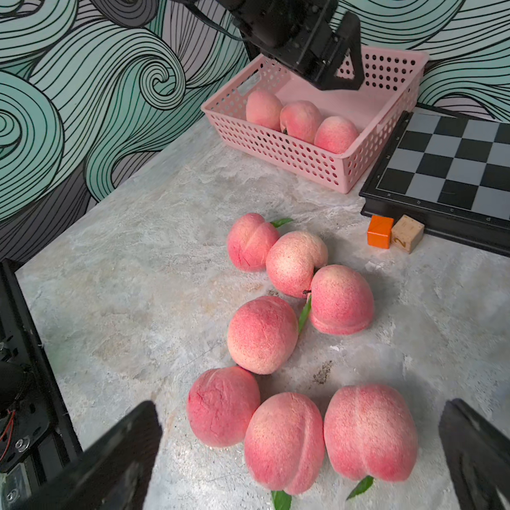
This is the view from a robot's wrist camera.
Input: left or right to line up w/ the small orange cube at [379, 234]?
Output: right
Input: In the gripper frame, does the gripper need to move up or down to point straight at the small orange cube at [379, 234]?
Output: down
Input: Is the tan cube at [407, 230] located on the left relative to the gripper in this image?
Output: nope
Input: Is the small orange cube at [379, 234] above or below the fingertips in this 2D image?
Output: above
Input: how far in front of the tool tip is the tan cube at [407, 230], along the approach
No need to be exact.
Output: ~28 centimetres
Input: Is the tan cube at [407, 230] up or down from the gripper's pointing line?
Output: down
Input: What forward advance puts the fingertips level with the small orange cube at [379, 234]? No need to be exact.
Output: ~28 centimetres
